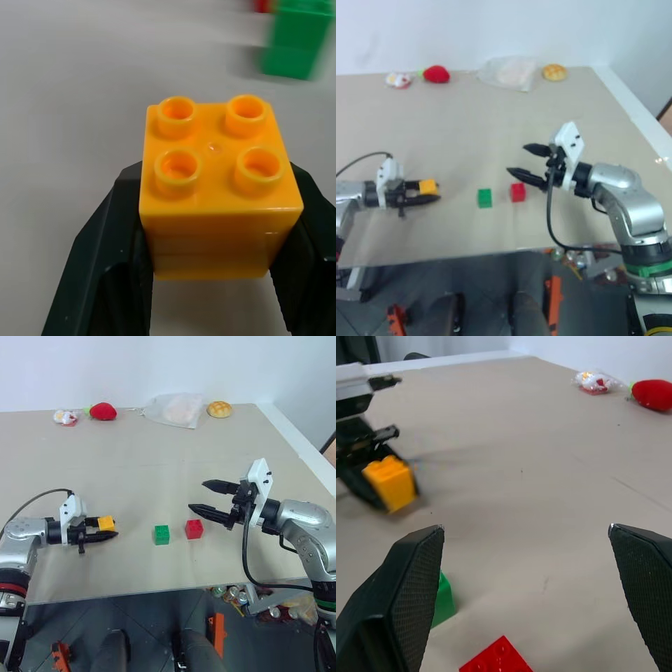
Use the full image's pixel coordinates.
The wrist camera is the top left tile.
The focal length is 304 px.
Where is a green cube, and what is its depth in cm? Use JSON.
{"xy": [299, 30], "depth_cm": 15.2}
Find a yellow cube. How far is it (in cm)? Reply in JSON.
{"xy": [219, 183], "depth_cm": 6.6}
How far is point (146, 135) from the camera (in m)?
0.08
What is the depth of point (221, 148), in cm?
7.2
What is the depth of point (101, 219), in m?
0.07
